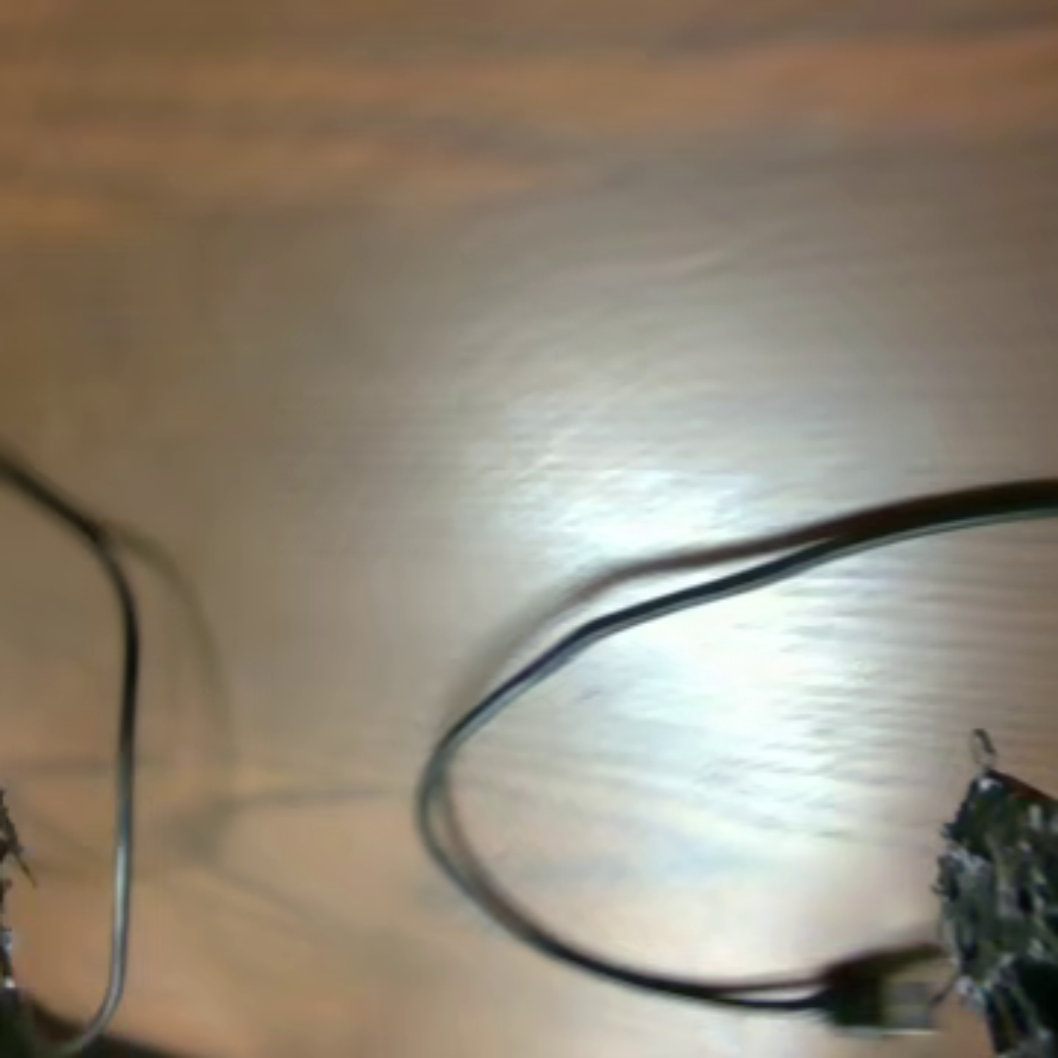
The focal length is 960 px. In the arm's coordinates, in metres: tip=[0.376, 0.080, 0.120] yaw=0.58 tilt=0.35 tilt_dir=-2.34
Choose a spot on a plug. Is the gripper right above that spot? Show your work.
Plug: at (880, 1000)
Going straight down, the gripper lands at: (663, 405)
Error right in the image ≈ 0.079 m
Error up in the image ≈ -0.171 m
Image right, in the arm's axes = (cos(yaw), sin(yaw)) = (cos(0.58), sin(0.58)) = (0.836, 0.548)
Image up, in the arm's axes = (-sin(yaw), cos(yaw)) = (-0.548, 0.836)
Move = error right × image right + error up × image up = 0.079 × (0.836, 0.548) + (-0.171) × (-0.548, 0.836) = (0.160, -0.100) m
New position = tip + move = (0.376, 0.080) + (0.160, -0.100) = (0.536, -0.020) m
Length of the move = √(0.160² + (-0.100)²) = 0.189 m
Lined up (within 0.02 m)? 0.189 ≥ 0.02, so no
